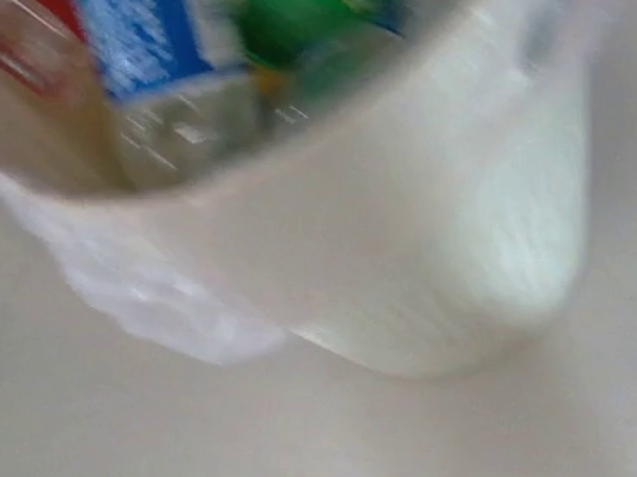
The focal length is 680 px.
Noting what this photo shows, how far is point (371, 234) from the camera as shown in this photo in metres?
0.23

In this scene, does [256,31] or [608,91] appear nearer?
[256,31]

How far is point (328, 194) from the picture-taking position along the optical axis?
0.686 feet

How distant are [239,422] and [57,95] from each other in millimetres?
283

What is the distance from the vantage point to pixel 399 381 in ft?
1.51

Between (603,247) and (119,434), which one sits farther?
(119,434)

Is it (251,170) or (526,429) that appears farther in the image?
(526,429)

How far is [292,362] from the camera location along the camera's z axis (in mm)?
503

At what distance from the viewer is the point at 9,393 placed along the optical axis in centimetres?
61.6

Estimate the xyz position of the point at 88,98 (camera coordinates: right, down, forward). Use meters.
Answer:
(-0.108, -0.065, 0.325)

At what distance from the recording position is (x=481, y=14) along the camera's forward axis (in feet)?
0.64

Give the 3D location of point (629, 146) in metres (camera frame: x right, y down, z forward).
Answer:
(0.212, -0.062, 0.464)

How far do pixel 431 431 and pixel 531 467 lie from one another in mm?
68

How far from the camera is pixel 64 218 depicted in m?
0.23

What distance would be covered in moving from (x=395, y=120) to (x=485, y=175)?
0.06 m

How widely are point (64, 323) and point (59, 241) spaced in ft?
1.37

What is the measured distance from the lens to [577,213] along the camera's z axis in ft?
1.22
